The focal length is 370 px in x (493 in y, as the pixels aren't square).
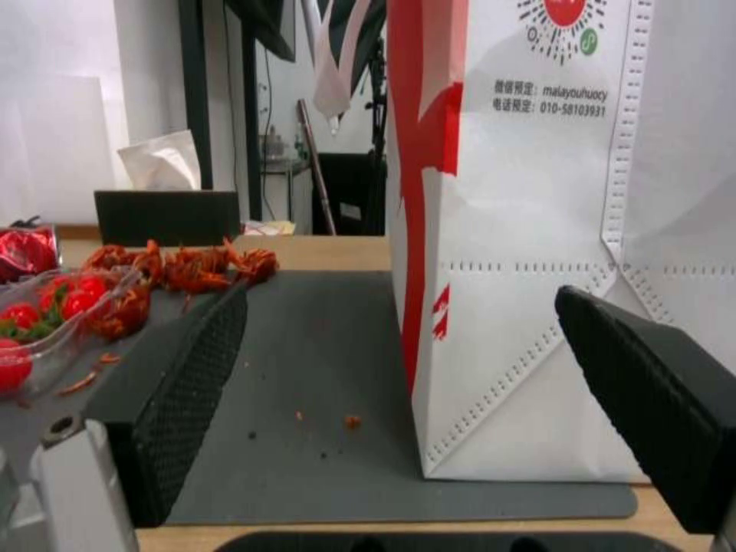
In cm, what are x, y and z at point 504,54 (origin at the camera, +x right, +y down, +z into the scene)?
(5.5, -7.1, 15.9)

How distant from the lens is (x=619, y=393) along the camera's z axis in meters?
0.094

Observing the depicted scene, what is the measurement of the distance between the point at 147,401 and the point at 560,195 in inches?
6.58

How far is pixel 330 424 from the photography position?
257 millimetres

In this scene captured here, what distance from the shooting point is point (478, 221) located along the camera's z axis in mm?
172

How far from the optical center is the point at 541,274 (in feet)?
0.578

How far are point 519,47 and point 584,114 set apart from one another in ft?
0.120

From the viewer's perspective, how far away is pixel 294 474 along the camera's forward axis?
220 mm

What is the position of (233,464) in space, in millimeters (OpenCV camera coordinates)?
(-85, 86, 228)

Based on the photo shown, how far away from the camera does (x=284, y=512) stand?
0.649 feet

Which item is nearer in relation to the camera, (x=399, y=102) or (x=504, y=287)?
(x=504, y=287)

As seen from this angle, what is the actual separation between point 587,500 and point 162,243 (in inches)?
28.18

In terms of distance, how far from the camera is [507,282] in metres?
0.177

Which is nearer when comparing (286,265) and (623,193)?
(623,193)

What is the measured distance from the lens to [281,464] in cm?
22.7

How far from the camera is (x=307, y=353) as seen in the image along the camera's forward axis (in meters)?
0.346

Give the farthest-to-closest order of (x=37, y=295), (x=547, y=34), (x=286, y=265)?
(x=286, y=265) > (x=37, y=295) > (x=547, y=34)

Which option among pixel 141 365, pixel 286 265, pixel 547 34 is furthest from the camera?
pixel 286 265

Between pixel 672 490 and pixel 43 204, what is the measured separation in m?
0.978

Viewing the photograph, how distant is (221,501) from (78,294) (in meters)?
0.252

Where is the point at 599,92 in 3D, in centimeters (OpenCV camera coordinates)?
(9.7, -6.0, 16.2)

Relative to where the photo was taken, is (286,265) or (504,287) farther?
(286,265)

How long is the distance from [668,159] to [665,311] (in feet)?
0.175
